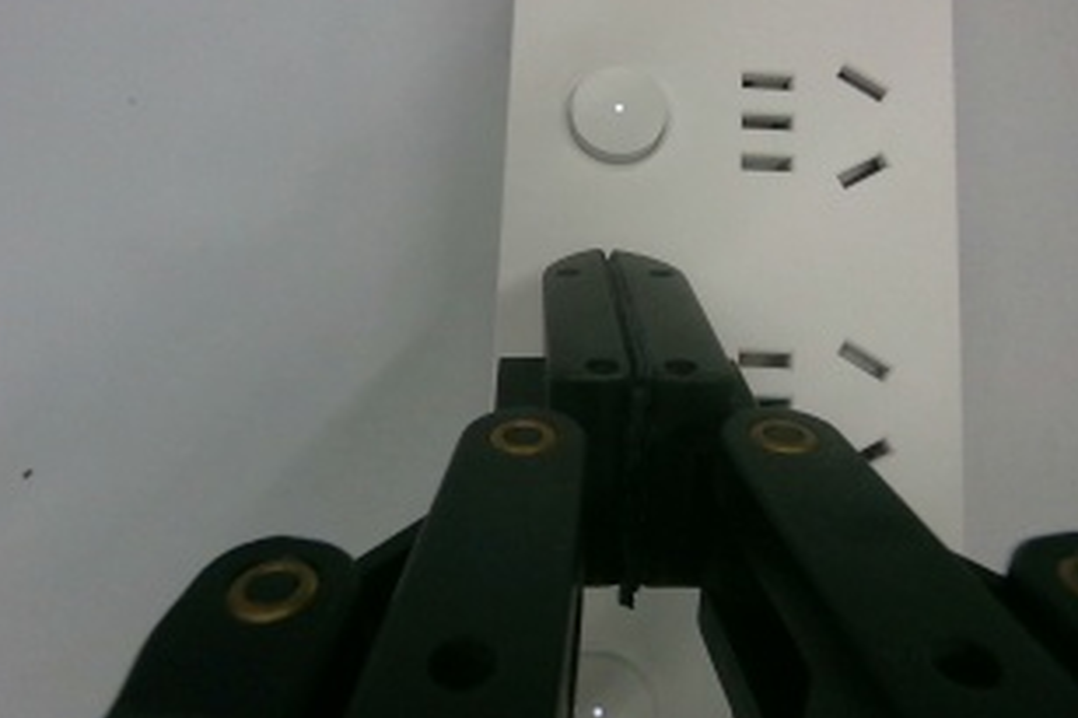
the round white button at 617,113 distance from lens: 11.4 cm
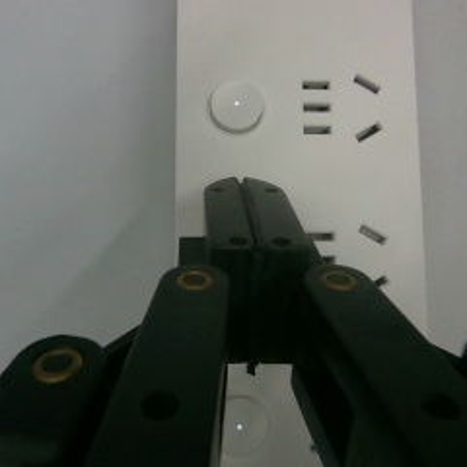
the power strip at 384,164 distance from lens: 11.7 cm
